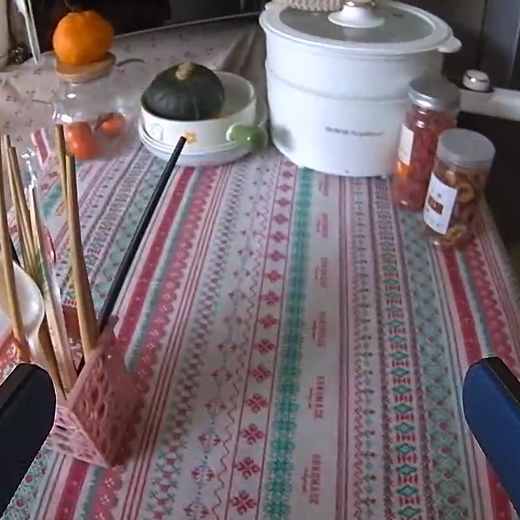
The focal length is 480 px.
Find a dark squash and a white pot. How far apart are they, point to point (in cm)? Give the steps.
Dark squash: at (186, 91), depth ≈ 58.9 cm
White pot: at (342, 71), depth ≈ 50.1 cm
Difference across the image ≈ 18.4 cm
Depth difference = 58.9 − 50.1 = 8.8 cm
Distance = √(difference across the image² + depth difference²) = √(18.4² + 8.8²) = 20.4 cm
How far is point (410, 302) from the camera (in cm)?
44.6
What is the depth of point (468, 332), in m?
0.41
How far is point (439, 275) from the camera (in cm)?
47.4
